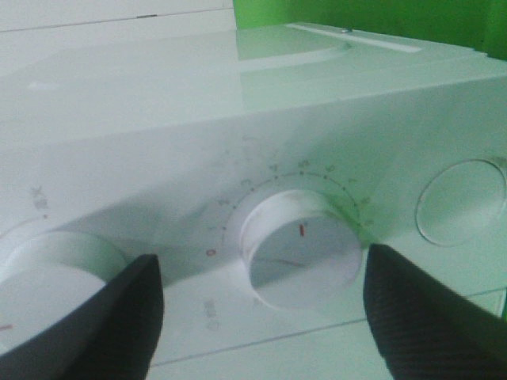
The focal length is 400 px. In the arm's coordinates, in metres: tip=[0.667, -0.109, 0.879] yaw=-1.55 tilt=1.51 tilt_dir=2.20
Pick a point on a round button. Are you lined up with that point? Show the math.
Round button: pixel (461, 202)
Going straight down, the gripper lands at: (258, 278)
Gap right in the image ≈ -0.023 m, after correcting for the viewing angle (in raw pixels, the point is right of the landing spot)
Gap up in the image ≈ -0.002 m
Image right, in the arm's axes = (cos(yaw), sin(yaw)) = (cos(-1.55), sin(-1.55)) = (0.021, -1.000)
Image up, in the arm's axes = (-sin(yaw), cos(yaw)) = (1.000, 0.021)
Move = gap right × image right + gap up × image up = -0.023 × (0.021, -1.000) + (-0.002) × (1.000, 0.021) = (-0.002, 0.023) m
Goal = tip + move = (0.667, -0.109) + (-0.002, 0.023) = (0.665, -0.086) m
Length of the move = √((-0.002)² + 0.023²) = 0.023 m
Lined up (within 0.02 m)? 0.023 ≥ 0.02, so no
